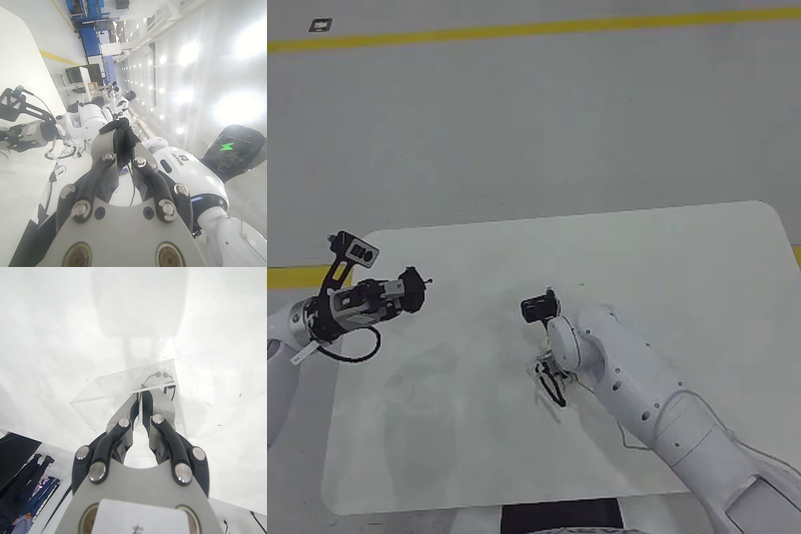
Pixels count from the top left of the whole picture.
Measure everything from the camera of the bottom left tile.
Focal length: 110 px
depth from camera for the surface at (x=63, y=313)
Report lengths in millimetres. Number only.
95
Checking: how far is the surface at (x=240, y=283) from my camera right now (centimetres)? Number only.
5.7
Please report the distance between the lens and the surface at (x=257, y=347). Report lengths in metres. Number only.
0.074
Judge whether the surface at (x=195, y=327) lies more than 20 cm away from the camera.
nope
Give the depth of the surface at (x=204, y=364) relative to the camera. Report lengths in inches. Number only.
3.6
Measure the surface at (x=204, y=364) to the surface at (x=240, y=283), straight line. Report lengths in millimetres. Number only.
52
